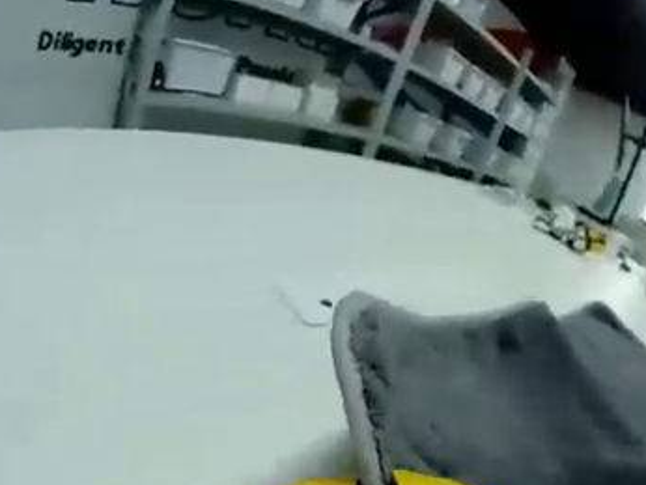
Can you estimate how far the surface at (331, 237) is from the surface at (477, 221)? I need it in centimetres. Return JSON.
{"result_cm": 47.5}

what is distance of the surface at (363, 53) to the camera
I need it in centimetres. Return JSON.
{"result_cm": 280.1}

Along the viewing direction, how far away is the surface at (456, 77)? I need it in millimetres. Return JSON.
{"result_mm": 2736}

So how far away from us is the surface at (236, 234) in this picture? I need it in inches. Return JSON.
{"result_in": 14.9}

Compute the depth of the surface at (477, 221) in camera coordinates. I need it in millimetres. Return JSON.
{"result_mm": 797}

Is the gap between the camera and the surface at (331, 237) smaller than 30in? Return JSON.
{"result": true}

